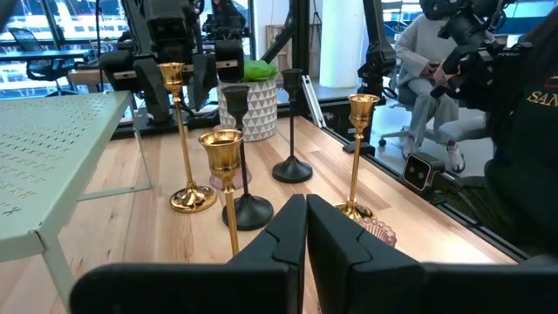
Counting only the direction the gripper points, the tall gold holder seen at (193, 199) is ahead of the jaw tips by 0.265 meters.
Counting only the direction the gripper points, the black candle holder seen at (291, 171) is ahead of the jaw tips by 0.338 meters.
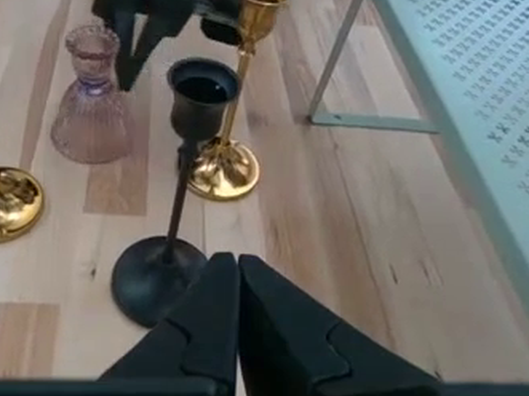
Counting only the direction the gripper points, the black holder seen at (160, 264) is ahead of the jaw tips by 0.203 meters.
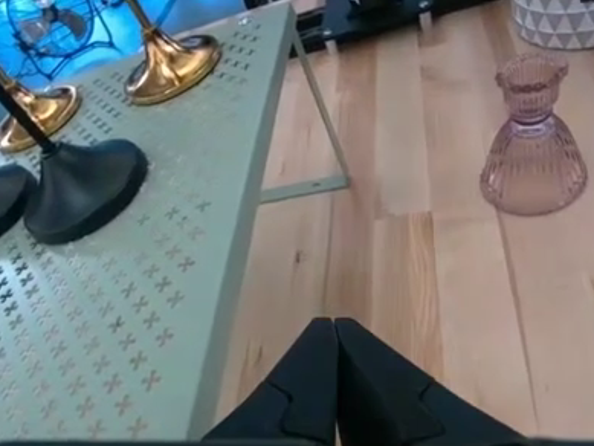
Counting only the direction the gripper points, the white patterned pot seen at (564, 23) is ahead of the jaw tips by 0.364 meters.
